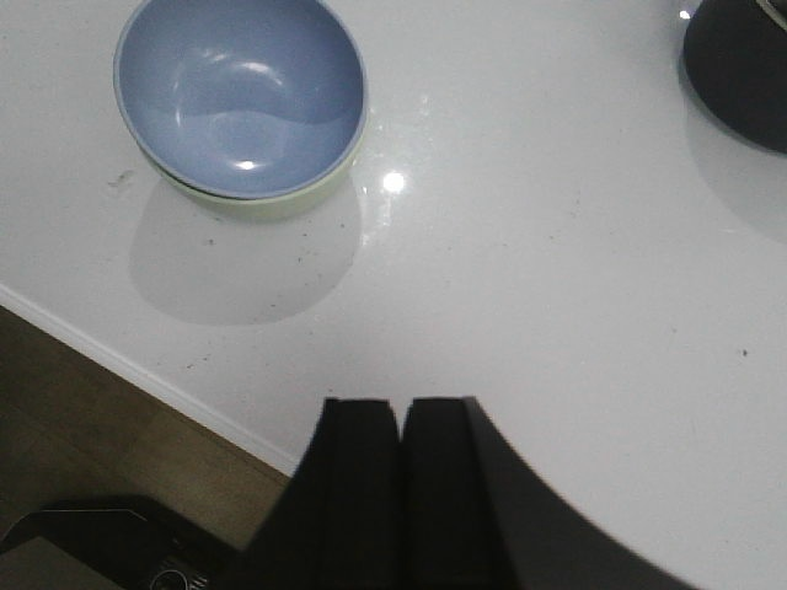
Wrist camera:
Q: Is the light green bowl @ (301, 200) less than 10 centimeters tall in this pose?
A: Yes
